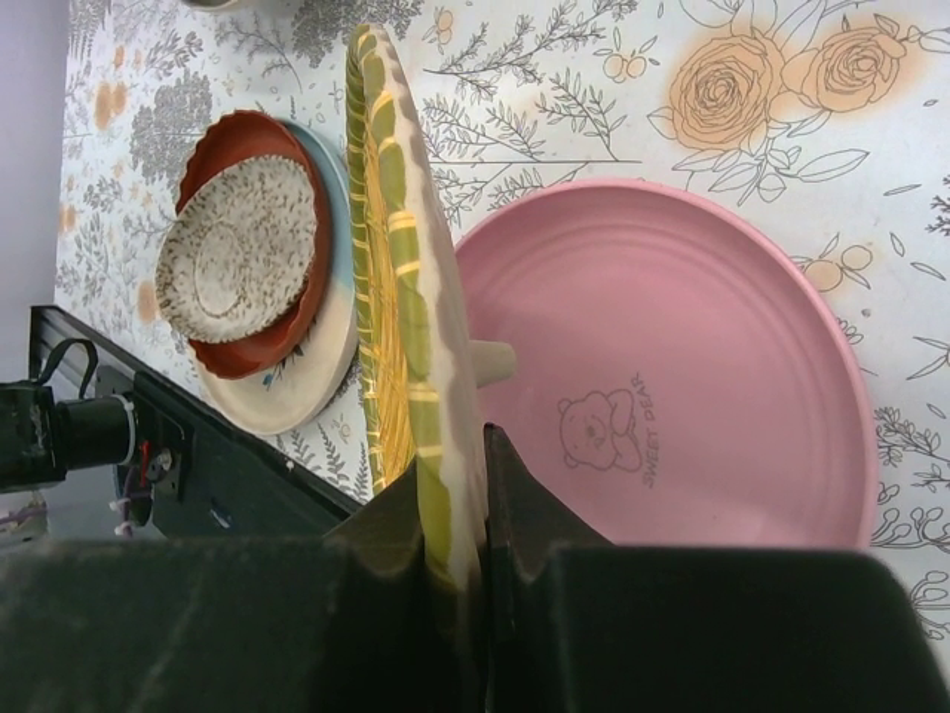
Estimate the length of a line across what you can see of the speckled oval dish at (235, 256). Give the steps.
True span: about 12.9 cm
Edge pixels: (209, 342), (267, 157)
Span in pixels = sqrt((267 - 209)^2 + (342 - 157)^2) = 194 px
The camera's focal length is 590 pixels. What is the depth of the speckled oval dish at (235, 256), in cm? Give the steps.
Depth = focal length * true span / span in pixels = 590 * 12.9 / 194 = 39.2 cm
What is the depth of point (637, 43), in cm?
23.3
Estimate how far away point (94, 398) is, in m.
0.516
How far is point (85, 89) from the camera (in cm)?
60.8
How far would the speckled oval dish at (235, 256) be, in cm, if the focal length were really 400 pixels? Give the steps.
Depth = focal length * true span / span in pixels = 400 * 12.9 / 194 = 26.6 cm
